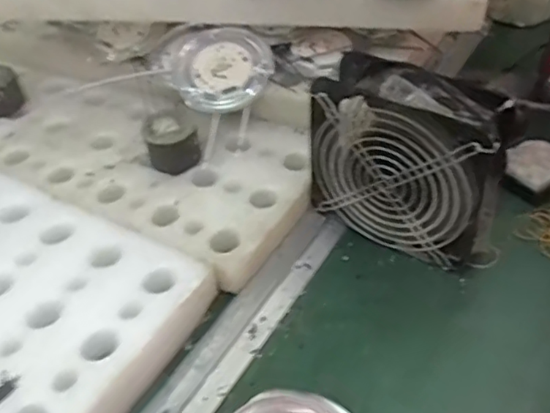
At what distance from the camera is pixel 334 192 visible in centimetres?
50.7

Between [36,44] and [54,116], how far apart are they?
0.496 feet

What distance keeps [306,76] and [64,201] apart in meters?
0.28

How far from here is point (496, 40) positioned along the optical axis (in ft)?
2.64

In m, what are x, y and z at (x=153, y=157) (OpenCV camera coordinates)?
(-0.126, -0.051, 0.598)

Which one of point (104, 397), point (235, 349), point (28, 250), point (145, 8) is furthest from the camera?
point (145, 8)

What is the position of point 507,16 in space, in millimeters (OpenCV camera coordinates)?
(336, -275, 829)

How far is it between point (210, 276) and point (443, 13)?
358 millimetres

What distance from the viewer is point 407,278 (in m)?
0.49

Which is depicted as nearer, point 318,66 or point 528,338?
point 528,338

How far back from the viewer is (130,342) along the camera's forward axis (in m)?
0.43

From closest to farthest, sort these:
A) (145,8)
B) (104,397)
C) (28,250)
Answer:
1. (104,397)
2. (28,250)
3. (145,8)

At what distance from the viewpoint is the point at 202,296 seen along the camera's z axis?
46.5 centimetres

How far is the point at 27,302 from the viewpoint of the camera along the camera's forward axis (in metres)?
0.46

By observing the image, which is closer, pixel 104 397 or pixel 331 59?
pixel 104 397

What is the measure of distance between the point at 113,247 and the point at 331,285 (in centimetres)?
19.3

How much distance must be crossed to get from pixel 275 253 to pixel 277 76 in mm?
212

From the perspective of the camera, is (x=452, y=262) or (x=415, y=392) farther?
(x=452, y=262)

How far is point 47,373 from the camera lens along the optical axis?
1.336ft

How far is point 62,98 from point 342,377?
483 mm

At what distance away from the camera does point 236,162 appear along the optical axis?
585 millimetres

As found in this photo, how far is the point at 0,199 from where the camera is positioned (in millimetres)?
568

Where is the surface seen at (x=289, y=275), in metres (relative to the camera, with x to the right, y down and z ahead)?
(0.012, 0.060, 0.500)
